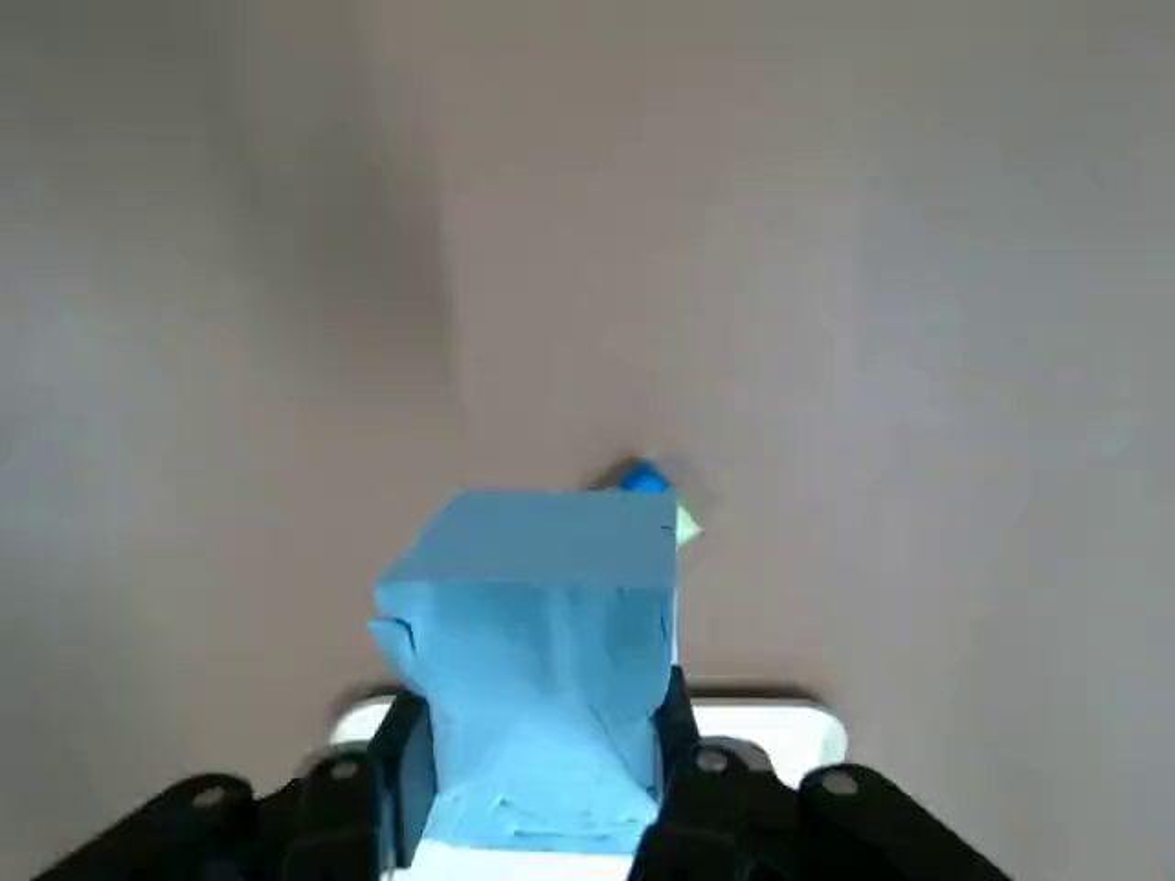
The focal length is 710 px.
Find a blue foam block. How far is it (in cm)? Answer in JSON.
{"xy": [524, 613], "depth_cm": 12.8}
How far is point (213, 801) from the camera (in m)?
0.100
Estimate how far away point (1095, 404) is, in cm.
34.8
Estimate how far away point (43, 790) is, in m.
0.434
